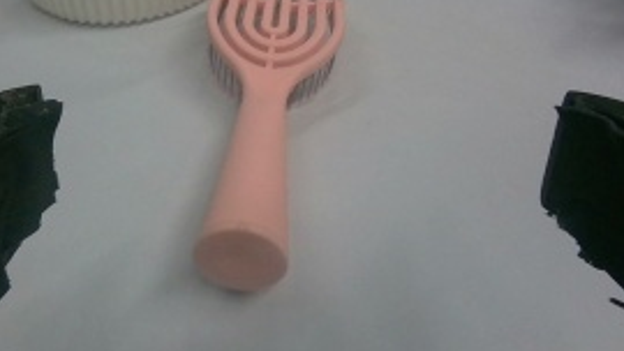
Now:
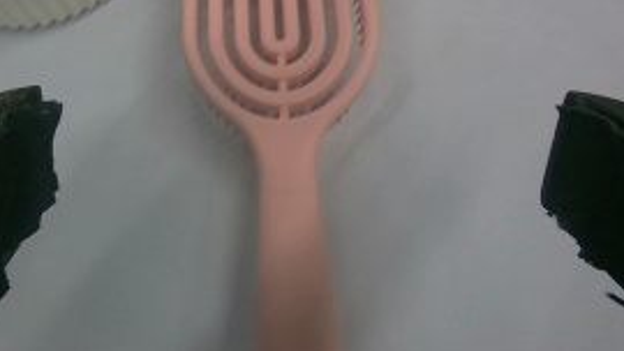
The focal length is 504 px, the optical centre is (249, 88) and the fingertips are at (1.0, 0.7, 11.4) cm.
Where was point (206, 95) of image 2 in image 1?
[218, 49]
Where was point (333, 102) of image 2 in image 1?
[307, 61]
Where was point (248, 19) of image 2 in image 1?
[254, 14]
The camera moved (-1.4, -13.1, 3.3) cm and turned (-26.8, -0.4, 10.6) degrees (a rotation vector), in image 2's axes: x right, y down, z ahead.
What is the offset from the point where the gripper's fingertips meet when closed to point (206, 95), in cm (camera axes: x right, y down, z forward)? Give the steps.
Match in image 1: (218, 49)
Lens distortion: small
Corrected for the turn = (218, 49) rotated by (26.8, 0.4, -10.6) degrees = (185, -208)
Shift in y = -208 - 95 = -303 px
Pixels from centre = -208 - 88 = -296 px
Depth = (focal length · move down - pixels from centre · move ahead) / shift = (504 · (-13.1) - (-296) · 3.3) / (-303) = (-6602.4 - (-976.8)) / (-303) = -5625.6 / (-303) = 18.6 cm
Right of the camera = (x - centre x) · depth / focal length = (206 - 249) · 18.6 / 504 = -1.6 cm
Down from the camera = (y - centre y) · depth / focal length = (95 - 88) · 18.6 / 504 = 0.3 cm
From the fingertips = (right, down, depth) - fingertips = (-1.6, 0.3, 18.6) - (1.0, 0.7, 11.4) = (-2.6, -0.4, 7.2) cm
Is that point where the fingertips would close? no
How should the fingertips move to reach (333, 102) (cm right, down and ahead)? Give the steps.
Match in image 1: (307, 61)
Lens distortion: small
Corrected for the turn = (307, 61) rotated by (26.8, 0.4, -10.6) degrees = (289, -213)
Shift in y = -213 - 102 = -315 px
Pixels from centre = -213 - 88 = -301 px
Depth = (focal length · move down - pixels from centre · move ahead) / shift = (504 · (-13.1) - (-301) · 3.3) / (-315) = (-6602.4 - (-993.3)) / (-315) = -5609.1 / (-315) = 17.8 cm
Right of the camera = (x - centre x) · depth / focal length = (333 - 249) · 17.8 / 504 = 3.0 cm
Down from the camera = (y - centre y) · depth / focal length = (102 - 88) · 17.8 / 504 = 0.5 cm
From the fingertips = (right, down, depth) - fingertips = (3.0, 0.5, 17.8) - (1.0, 0.7, 11.4) = (2.0, -0.2, 6.4) cm
Is that point where the fingertips would close? no
